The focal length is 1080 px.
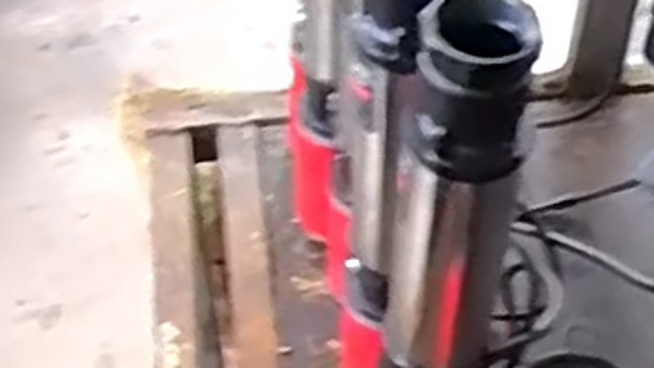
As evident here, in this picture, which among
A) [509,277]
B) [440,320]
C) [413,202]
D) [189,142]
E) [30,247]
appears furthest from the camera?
[30,247]

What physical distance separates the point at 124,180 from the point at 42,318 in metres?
0.300

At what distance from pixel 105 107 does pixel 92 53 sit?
29.6cm

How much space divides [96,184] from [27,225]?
145 mm

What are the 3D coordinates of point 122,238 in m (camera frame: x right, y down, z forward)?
(-0.358, 0.095, 1.876)

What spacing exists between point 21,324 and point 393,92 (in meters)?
1.367

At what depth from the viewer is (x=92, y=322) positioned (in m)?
1.783

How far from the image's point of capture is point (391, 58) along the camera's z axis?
57.8 cm

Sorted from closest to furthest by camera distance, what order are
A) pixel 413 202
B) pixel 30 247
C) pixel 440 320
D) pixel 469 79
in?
pixel 469 79 < pixel 413 202 < pixel 440 320 < pixel 30 247

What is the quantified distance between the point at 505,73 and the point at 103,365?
1375 mm

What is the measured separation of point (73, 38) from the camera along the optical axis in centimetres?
225.1

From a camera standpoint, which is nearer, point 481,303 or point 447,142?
point 447,142

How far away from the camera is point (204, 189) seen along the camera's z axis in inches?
47.73

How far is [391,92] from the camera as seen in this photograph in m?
0.596

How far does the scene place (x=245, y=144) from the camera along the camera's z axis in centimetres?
102.0

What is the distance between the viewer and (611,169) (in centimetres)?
104.5

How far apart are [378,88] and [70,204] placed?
1.443 meters

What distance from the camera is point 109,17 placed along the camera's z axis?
7.386ft

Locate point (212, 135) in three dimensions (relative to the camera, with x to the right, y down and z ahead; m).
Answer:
(-0.113, -0.048, 1.061)

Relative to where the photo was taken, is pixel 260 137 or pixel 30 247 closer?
pixel 260 137

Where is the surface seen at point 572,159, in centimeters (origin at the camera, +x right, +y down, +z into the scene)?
(23.5, -2.3, 104.0)

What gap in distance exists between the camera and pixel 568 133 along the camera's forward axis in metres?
1.025

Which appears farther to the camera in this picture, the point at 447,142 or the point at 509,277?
the point at 509,277
